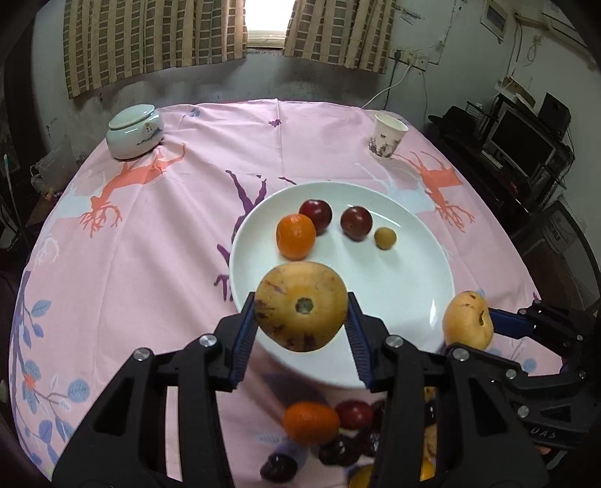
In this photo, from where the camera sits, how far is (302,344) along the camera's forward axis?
9.6cm

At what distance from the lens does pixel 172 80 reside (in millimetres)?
746

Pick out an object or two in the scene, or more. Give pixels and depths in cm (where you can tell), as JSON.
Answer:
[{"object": "monitor", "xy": [518, 143]}, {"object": "lidded ceramic jar", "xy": [134, 131], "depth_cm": 32.2}, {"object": "paper cup", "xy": [389, 137], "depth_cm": 39.1}, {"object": "white plate", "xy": [413, 285], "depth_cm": 25.5}, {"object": "small yellow-green fruit", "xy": [385, 237], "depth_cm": 27.2}]

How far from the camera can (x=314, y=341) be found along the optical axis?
9.5 cm

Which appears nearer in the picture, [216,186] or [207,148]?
[216,186]

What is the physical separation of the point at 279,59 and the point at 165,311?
105.7cm

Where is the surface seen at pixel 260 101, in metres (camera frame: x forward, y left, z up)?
(0.539, 0.108, 0.367)

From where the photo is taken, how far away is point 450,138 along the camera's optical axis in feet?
3.196

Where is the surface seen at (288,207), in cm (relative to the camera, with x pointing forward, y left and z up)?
(28.5, 1.5, 3.8)

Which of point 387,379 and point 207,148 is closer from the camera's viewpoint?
point 387,379

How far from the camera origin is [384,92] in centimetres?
95.8

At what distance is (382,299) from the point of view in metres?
0.240

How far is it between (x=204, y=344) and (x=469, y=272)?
35.4 cm

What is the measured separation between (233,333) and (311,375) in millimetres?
107

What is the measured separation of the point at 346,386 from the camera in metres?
0.155

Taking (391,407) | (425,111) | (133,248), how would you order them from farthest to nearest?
(425,111) > (133,248) > (391,407)

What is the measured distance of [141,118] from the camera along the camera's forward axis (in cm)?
32.5

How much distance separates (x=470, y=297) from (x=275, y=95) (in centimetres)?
111.5
